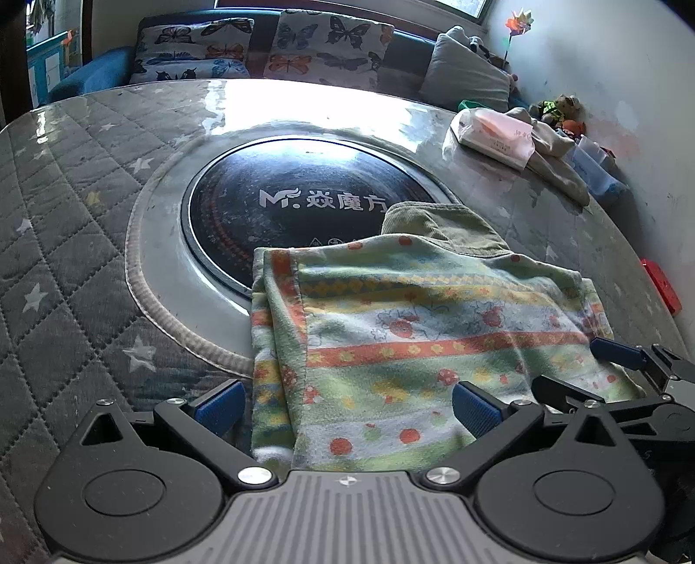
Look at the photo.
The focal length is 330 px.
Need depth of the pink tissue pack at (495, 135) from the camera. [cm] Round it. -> Its depth is about 40 centimetres.
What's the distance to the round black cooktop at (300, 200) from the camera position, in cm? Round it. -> Its depth is about 26 centimetres.
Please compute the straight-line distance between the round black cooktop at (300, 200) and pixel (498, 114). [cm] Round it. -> The distance is about 36 centimetres.
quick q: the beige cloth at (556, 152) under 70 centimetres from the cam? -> yes
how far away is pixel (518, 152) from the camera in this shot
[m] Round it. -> Approximately 0.41 metres.
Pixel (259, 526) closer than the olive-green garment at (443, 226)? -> yes
